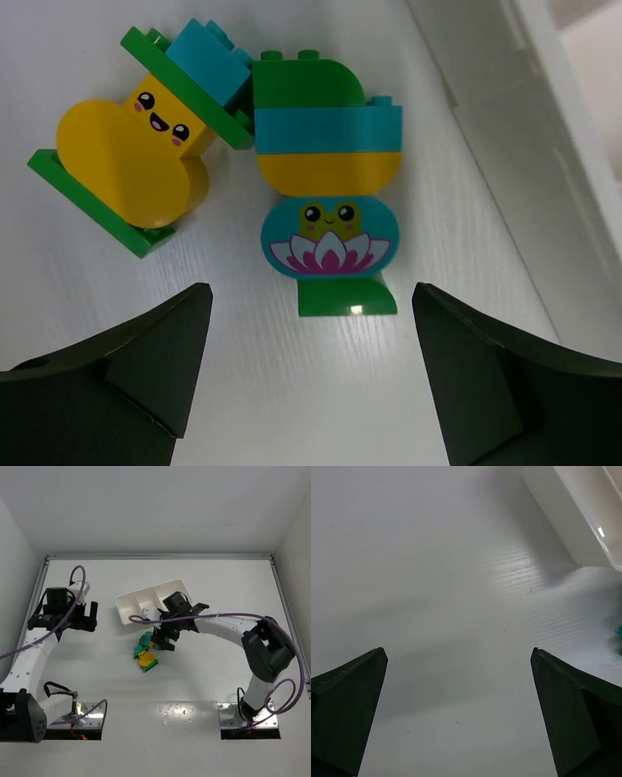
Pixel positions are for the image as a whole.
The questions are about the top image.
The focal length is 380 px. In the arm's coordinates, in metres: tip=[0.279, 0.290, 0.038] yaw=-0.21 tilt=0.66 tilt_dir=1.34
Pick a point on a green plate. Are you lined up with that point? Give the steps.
Green plate: pixel (95, 206)
Going straight down, the gripper lands at: (310, 272)
Error right in the picture ≈ -0.096 m
Error up in the picture ≈ 0.031 m
Picture right, in the arm's axes = (cos(yaw), sin(yaw)) = (cos(-0.21), sin(-0.21)) = (0.978, -0.208)
Picture up, in the arm's axes = (-sin(yaw), cos(yaw)) = (0.208, 0.978)
Move = error right × picture right + error up × picture up = -0.096 × (0.978, -0.208) + 0.031 × (0.208, 0.978) = (-0.087, 0.050) m
Goal = tip + move = (0.279, 0.290) + (-0.087, 0.050) = (0.192, 0.340) m
Distance to move = √((-0.087)² + 0.050²) = 0.100 m
Lined up (within 0.02 m)? 0.100 ≥ 0.02, so no
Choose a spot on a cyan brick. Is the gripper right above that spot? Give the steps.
Cyan brick: pixel (209, 63)
Going straight down, the gripper lands at: (310, 272)
Error right in the picture ≈ -0.041 m
Error up in the picture ≈ 0.090 m
Picture right, in the arm's axes = (cos(yaw), sin(yaw)) = (cos(-0.21), sin(-0.21)) = (0.978, -0.208)
Picture up, in the arm's axes = (-sin(yaw), cos(yaw)) = (0.208, 0.978)
Move = error right × picture right + error up × picture up = -0.041 × (0.978, -0.208) + 0.090 × (0.208, 0.978) = (-0.021, 0.097) m
Goal = tip + move = (0.279, 0.290) + (-0.021, 0.097) = (0.258, 0.387) m
Distance to move = √((-0.021)² + 0.097²) = 0.099 m
Lined up (within 0.02 m)? 0.099 ≥ 0.02, so no
